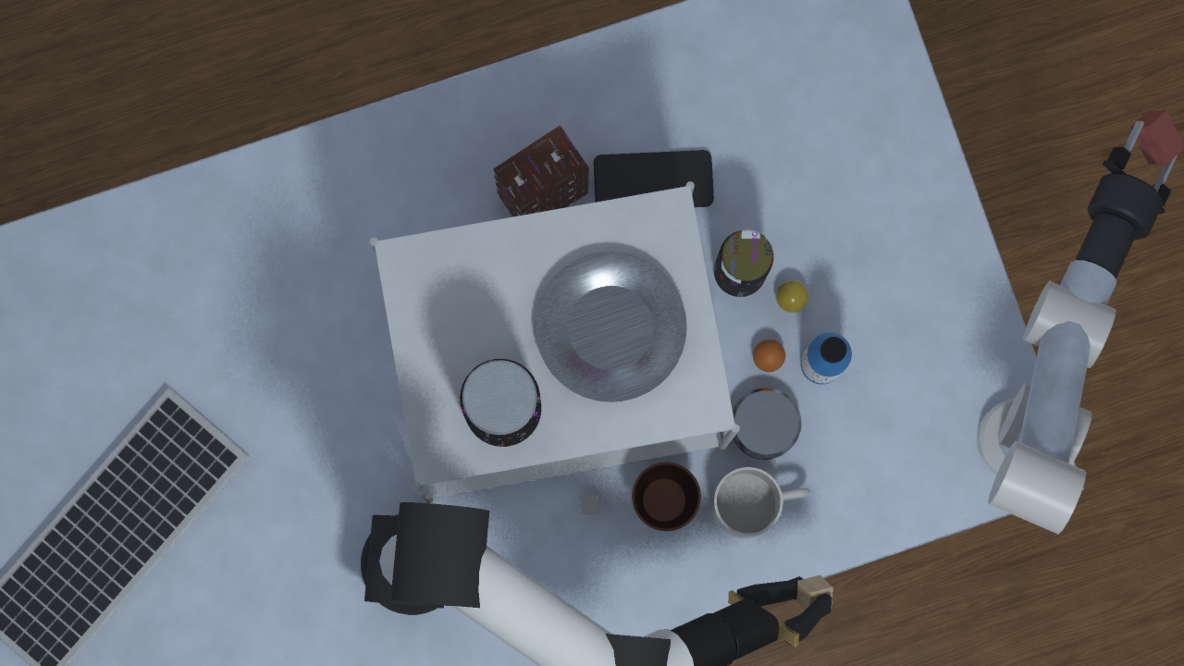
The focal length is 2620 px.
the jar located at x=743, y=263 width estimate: 6 centimeters
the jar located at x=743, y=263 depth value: 306 centimeters
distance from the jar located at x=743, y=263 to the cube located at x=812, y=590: 40 centimeters
